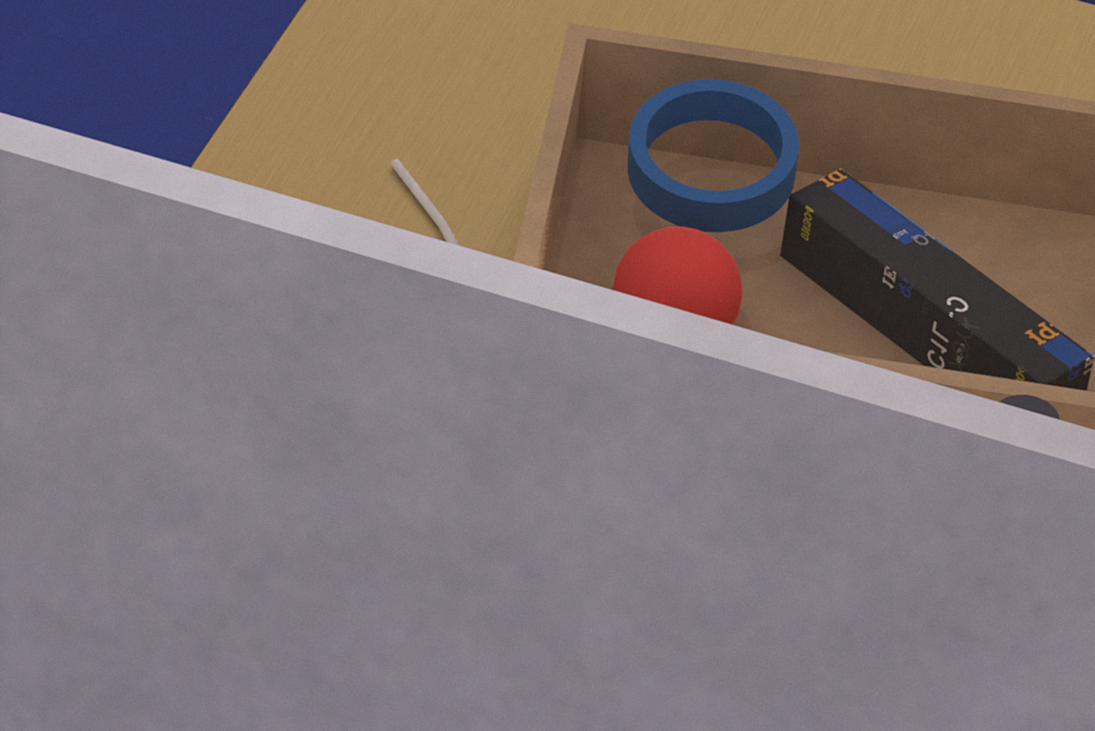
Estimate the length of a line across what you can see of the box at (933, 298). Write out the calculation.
Physical span: about 5.9 cm
Endpoints: (899, 346), (963, 259)
Apparent span = sqrt((963 - 899)^2 + (346 - 259)^2) = 108 px
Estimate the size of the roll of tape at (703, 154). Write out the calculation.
Physical span: about 9.3 cm
Endpoints: (628, 150), (796, 160)
Apparent span = sqrt((796 - 628)^2 + (160 - 150)^2) = 168 px
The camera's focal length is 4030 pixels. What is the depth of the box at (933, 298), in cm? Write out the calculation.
Depth = focal length * physical span / apparent span = 4030 * 5.9 / 108 = 220.2 cm
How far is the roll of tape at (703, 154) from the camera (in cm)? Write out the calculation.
Depth = focal length * physical span / apparent span = 4030 * 9.3 / 168 = 223.1 cm
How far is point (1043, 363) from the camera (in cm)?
214.5
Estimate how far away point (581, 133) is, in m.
2.328
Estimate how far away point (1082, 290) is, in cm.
226.5
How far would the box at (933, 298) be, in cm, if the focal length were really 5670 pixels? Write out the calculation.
Depth = focal length * physical span / apparent span = 5670 * 5.9 / 108 = 309.8 cm
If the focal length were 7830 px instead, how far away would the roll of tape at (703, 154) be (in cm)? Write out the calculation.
Depth = focal length * physical span / apparent span = 7830 * 9.3 / 168 = 433.4 cm
